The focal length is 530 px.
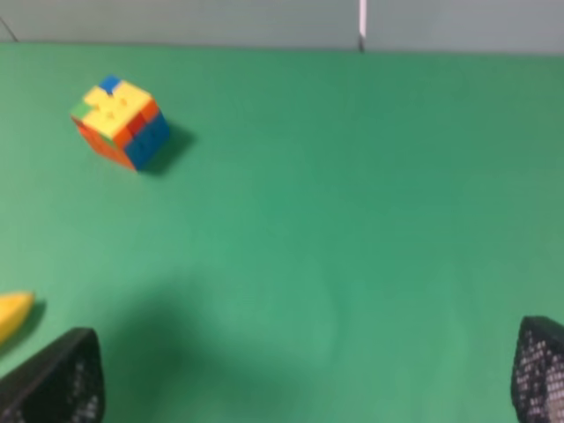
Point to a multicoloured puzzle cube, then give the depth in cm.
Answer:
(121, 121), 46.2 cm

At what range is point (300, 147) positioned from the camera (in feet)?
1.622

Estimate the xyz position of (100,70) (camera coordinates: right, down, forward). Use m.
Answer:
(-0.199, -0.159, 0.596)

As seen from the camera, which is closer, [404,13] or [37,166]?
[404,13]

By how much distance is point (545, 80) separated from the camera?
488mm

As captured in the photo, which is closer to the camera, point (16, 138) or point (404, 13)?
point (404, 13)

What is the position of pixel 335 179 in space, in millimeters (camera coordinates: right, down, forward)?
(49, -30, 472)

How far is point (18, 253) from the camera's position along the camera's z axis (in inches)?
19.26

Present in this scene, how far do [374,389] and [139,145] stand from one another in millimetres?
293

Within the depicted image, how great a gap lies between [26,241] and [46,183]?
0.209ft

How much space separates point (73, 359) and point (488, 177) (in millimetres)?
408

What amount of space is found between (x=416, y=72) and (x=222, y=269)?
0.266m

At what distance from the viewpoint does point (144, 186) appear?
0.502m

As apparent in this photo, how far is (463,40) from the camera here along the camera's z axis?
496 millimetres

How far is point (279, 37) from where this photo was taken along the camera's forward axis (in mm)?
528

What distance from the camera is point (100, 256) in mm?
471

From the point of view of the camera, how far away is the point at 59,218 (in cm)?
50.3
